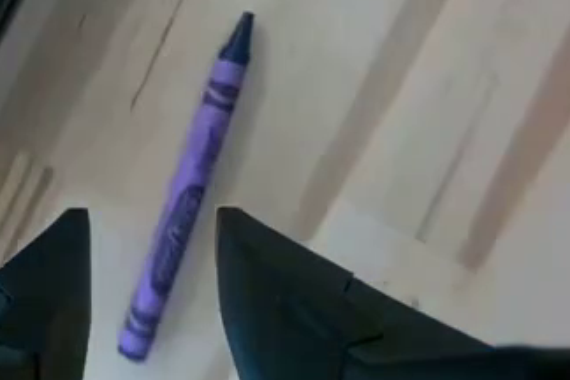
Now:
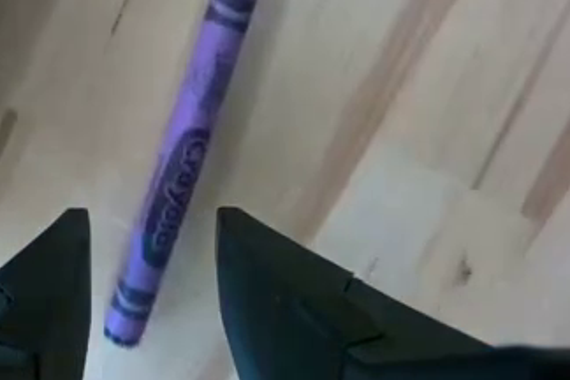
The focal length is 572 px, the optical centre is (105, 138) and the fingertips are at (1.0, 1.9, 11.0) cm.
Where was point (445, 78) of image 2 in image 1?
[391, 152]
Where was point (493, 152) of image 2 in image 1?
[431, 211]
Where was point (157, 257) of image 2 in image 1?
[162, 286]
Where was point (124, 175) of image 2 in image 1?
[136, 219]
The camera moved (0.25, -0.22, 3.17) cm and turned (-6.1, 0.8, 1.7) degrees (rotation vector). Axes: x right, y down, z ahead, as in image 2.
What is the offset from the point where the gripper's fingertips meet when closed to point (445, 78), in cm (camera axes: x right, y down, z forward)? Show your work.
Same point in image 1: (391, 152)
Lens distortion: small
Corrected for the turn = (391, 152) rotated by (6.1, -0.8, -1.7) degrees = (382, 83)
Disparity in x = 382 - 445 = -63 px
Pixels from centre = 382 - 105 = 277 px
Depth = (focal length · move right - pixels from centre · move ahead) / disparity = (572 · 0.25 - 277 · 3.17) / (-63) = (143 - 878.09) / (-63) = -735.09 / (-63) = 11.7 cm
Right of the camera = (x - centre x) · depth / focal length = (445 - 105) · 11.7 / 572 = 7.0 cm
Down from the camera = (y - centre y) · depth / focal length = (78 - 138) · 11.7 / 572 = -1.2 cm
From the fingertips = (right, down, depth) - fingertips = (7.0, -1.2, 11.7) - (1.0, 1.9, 11.0) = (6.0, -3.1, 0.7) cm
Would the fingertips close on that exact spot? no
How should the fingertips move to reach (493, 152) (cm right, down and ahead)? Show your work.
Same point in image 1: (431, 211)
Lens distortion: small
Corrected for the turn = (431, 211) rotated by (6.1, -0.8, -1.7) degrees = (419, 140)
Disparity in x = 419 - 493 = -74 px
Pixels from centre = 419 - 105 = 314 px
Depth = (focal length · move right - pixels from centre · move ahead) / disparity = (572 · 0.25 - 314 · 3.17) / (-74) = (143 - 995.38) / (-74) = -852.38 / (-74) = 11.5 cm
Right of the camera = (x - centre x) · depth / focal length = (493 - 105) · 11.5 / 572 = 7.8 cm
Down from the camera = (y - centre y) · depth / focal length = (152 - 138) · 11.5 / 572 = 0.3 cm
From the fingertips = (right, down, depth) - fingertips = (7.8, 0.3, 11.5) - (1.0, 1.9, 11.0) = (6.8, -1.6, 0.5) cm
Would the fingertips close on that exact spot? no
